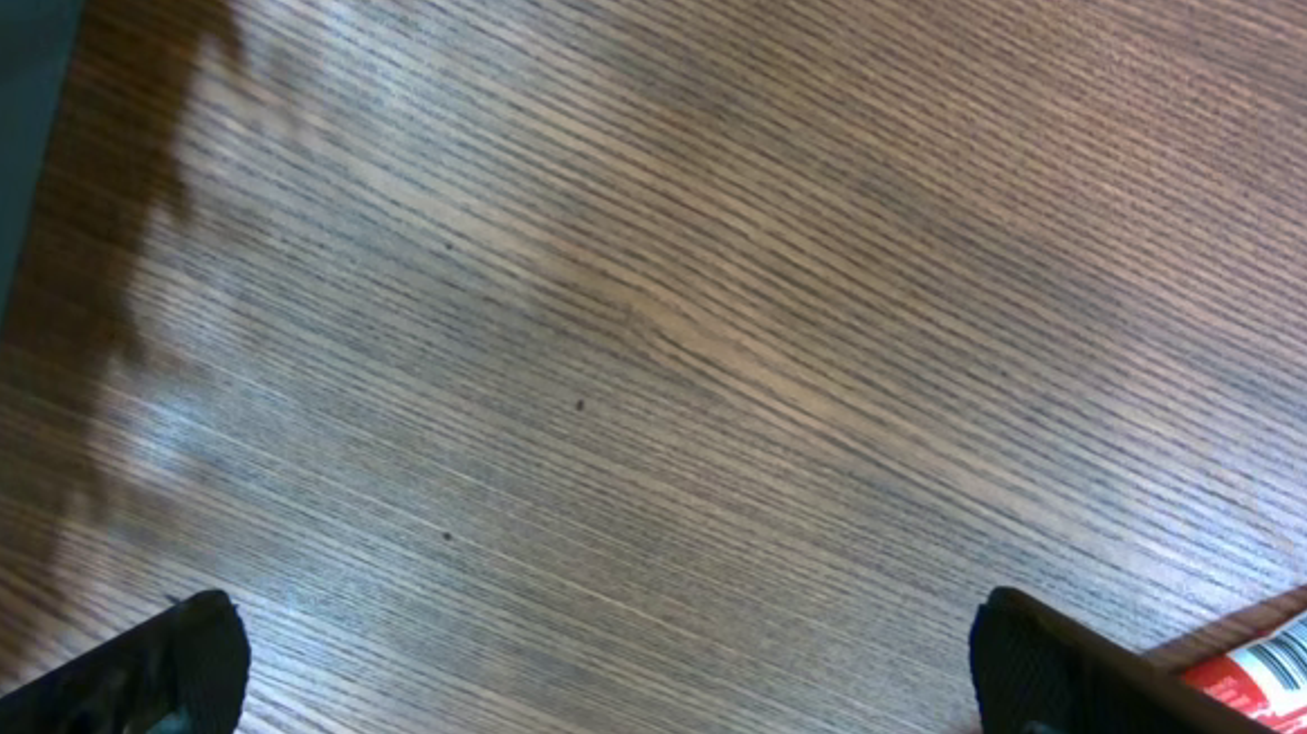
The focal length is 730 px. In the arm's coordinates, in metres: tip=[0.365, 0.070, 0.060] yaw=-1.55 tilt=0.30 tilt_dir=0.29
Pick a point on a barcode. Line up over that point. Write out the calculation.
Barcode: pixel (1292, 652)
Spot straight below the gripper: (636, 467)
Gap right in the image ≈ 0.143 m
Gap up in the image ≈ -0.035 m
Image right, in the arm's axes = (cos(yaw), sin(yaw)) = (cos(-1.55), sin(-1.55)) = (0.021, -1.000)
Image up, in the arm's axes = (-sin(yaw), cos(yaw)) = (1.000, 0.021)
Move = gap right * image right + gap up * image up = 0.143 * (0.021, -1.000) + (-0.035) * (1.000, 0.021) = (-0.032, -0.144) m
Target = tip + move = (0.365, 0.070) + (-0.032, -0.144) = (0.333, -0.074) m
Distance to move = sqrt((-0.032)^2 + (-0.144)^2) = 0.148 m
Lined up to begin with (within 0.02 m)? 0.148 >= 0.02, so no
